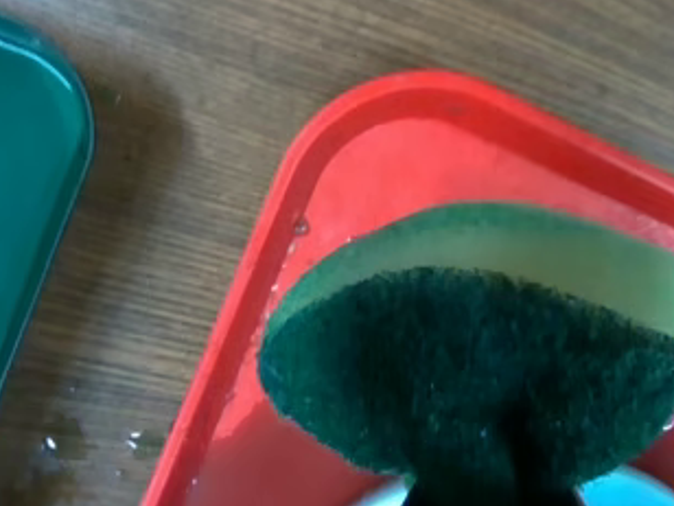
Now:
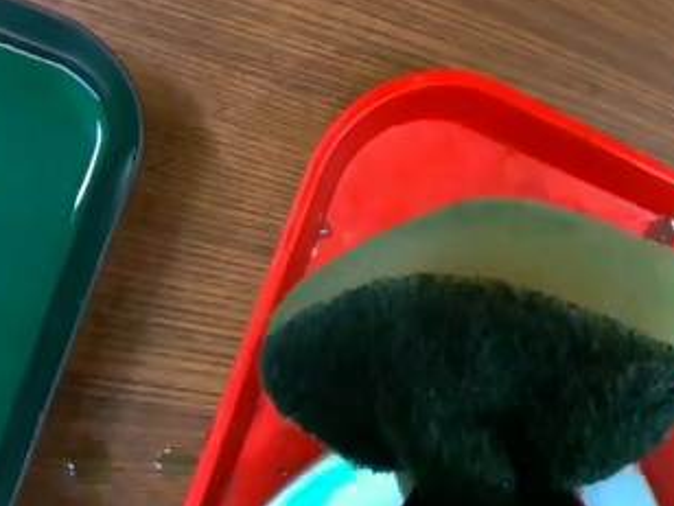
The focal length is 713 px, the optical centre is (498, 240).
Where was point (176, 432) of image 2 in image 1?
[148, 415]
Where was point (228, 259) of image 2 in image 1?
[205, 251]
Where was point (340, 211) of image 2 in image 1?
[319, 208]
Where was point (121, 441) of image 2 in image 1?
[94, 420]
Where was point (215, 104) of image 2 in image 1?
[194, 95]
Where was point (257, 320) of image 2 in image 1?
[227, 312]
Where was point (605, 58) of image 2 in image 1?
[615, 56]
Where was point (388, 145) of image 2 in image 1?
[371, 143]
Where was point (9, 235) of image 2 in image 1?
out of view
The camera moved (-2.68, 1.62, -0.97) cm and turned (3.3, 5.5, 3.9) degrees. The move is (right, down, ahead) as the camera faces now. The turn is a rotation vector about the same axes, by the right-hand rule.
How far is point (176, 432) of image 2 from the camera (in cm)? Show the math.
In image 1: (148, 415)
Lens distortion: small
Corrected for the turn = (148, 415) rotated by (-3.3, -5.5, -3.9) degrees = (67, 498)
Parallax in x = 67 - 176 = -109 px
Pixels from centre = 67 - 498 = -431 px
Depth = (focal length * move right - pixels from centre * move ahead) / parallax = (713 * (-2.68) - (-431) * (-0.97)) / (-109) = (-1910.84 - 418.07) / (-109) = -2328.91 / (-109) = 21.4 cm
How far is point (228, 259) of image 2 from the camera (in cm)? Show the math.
In image 1: (205, 251)
Lens distortion: small
Corrected for the turn = (205, 251) rotated by (-3.3, -5.5, -3.9) degrees = (123, 317)
Parallax in x = 123 - 228 = -105 px
Pixels from centre = 123 - 498 = -375 px
Depth = (focal length * move right - pixels from centre * move ahead) / parallax = (713 * (-2.68) - (-375) * (-0.97)) / (-105) = (-1910.84 - 363.75) / (-105) = -2274.59 / (-105) = 21.7 cm
